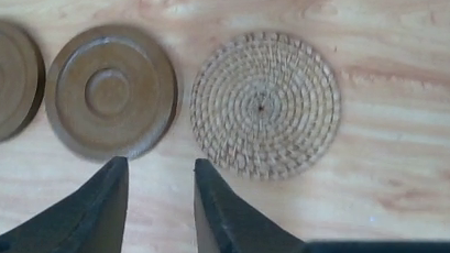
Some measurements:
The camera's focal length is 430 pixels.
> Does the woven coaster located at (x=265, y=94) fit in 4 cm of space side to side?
No
